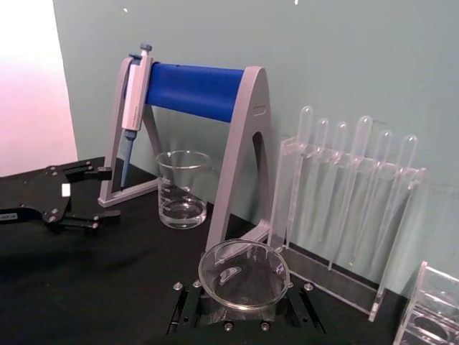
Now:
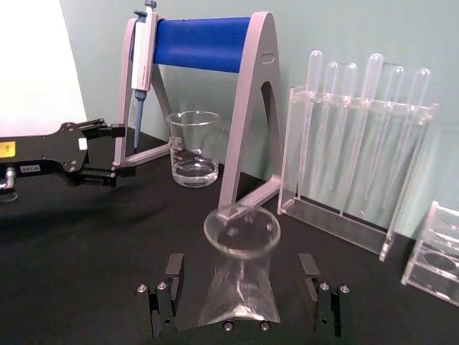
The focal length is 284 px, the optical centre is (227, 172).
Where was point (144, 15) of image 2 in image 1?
[139, 58]
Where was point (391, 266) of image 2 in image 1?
[381, 328]
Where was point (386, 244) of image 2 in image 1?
[376, 303]
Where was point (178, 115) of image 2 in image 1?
[168, 154]
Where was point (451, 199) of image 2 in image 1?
[440, 259]
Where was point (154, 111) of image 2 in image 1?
[144, 145]
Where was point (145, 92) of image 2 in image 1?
[135, 132]
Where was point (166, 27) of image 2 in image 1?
[160, 70]
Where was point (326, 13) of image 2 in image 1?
[318, 69]
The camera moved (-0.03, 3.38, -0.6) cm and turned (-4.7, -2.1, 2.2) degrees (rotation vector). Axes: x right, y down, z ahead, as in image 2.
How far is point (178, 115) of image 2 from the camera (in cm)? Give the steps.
In image 1: (168, 154)
Lens distortion: small
Without the rotation = (168, 154) rotated by (4.7, 2.1, -2.2) degrees = (177, 133)
Disparity in y = 133 - 115 = 18 px
Pixels from centre = 133 - 172 = -39 px
Depth = (focal length * move down - pixels from centre * move ahead) / disparity = (284 * 3.38 - (-39) * (-0.6)) / 18 = (959.92 - 23.4) / 18 = 936.52 / 18 = 52.0 cm
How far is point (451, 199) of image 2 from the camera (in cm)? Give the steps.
In image 1: (440, 259)
Lens distortion: small
Without the rotation = (440, 259) rotated by (4.7, 2.1, -2.2) degrees = (455, 228)
Disparity in y = 228 - 199 = 29 px
Pixels from centre = 228 - 172 = 56 px
Depth = (focal length * move down - pixels from centre * move ahead) / disparity = (284 * 3.38 - 56 * (-0.6)) / 29 = (959.92 - (-33.6)) / 29 = 993.52 / 29 = 34.3 cm
